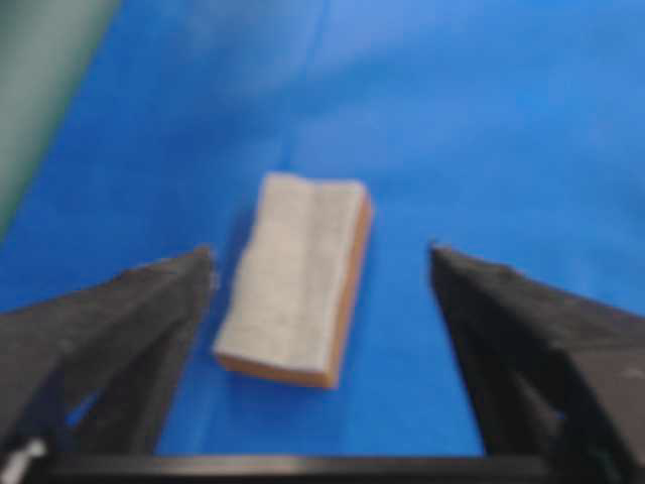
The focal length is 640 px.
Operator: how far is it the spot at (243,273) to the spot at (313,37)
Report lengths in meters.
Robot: Around 0.195 m, point to point.
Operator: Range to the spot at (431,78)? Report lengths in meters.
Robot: About 0.391 m.
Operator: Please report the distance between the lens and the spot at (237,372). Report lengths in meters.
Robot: Depth: 0.309 m.
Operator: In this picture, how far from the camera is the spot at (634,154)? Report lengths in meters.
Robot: Depth: 0.341 m.
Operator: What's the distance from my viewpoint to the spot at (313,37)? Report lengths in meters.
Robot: It's about 0.425 m away.
